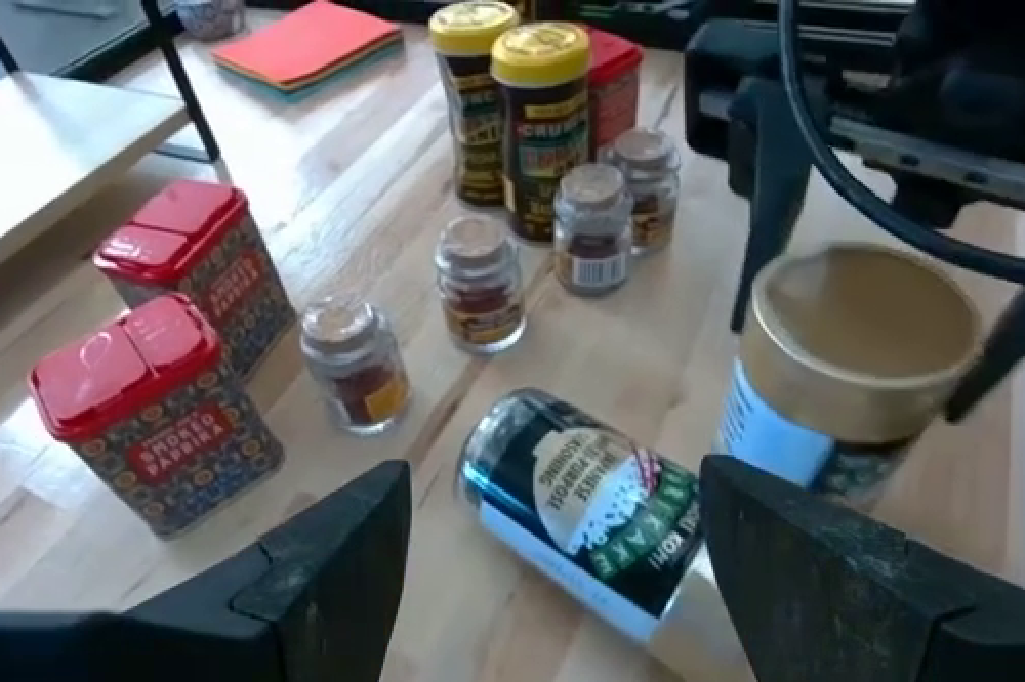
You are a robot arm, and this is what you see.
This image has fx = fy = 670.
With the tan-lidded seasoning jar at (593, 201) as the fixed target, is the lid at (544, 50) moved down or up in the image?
down
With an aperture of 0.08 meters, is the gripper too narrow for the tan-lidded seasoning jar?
no
